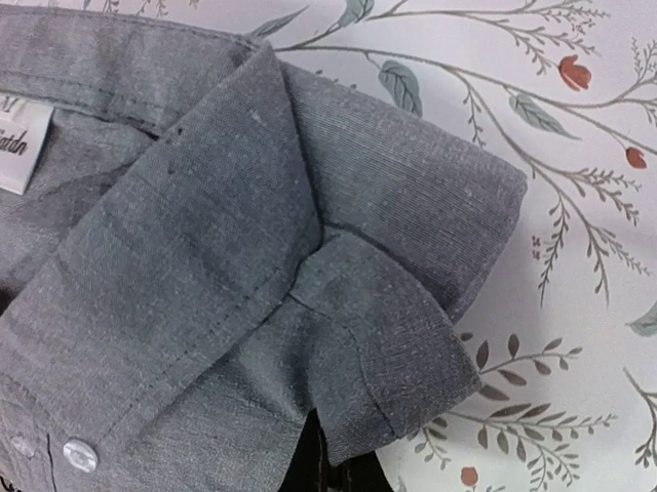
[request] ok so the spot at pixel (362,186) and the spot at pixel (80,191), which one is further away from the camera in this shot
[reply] the spot at pixel (80,191)
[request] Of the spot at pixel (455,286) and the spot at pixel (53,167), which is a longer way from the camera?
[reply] the spot at pixel (53,167)
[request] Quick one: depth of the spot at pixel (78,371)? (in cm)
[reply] 11.2 centimetres
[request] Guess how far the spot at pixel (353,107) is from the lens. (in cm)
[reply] 9.9 centimetres
